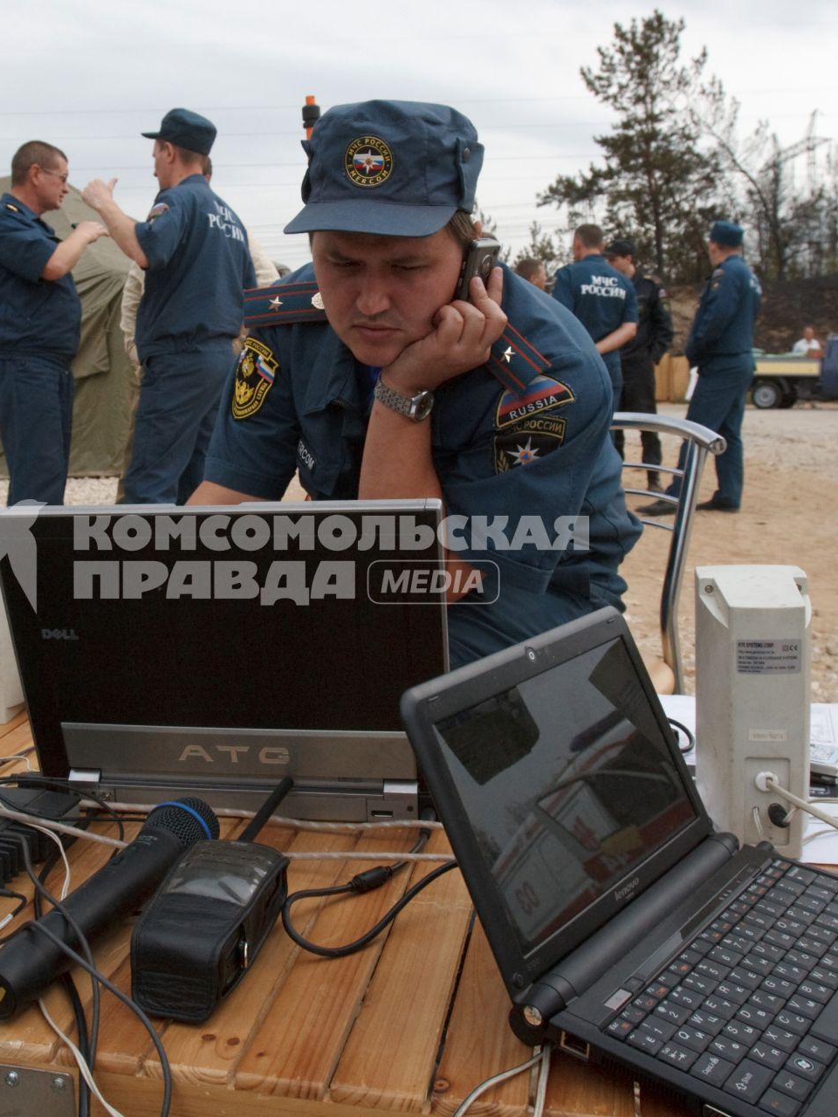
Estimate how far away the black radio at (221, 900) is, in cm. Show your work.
Endpoints: (293, 781), (136, 1001)
Physical size ≈ 24.1 cm
Size in the image = √((293 − 136)² + (1001 − 781)²) = 270 px
Focal length ≈ 1120 px
Distance from the camera = focal length × physical size ÷ size in the image = 1120 × 24.1 ÷ 270 = 100.0 cm
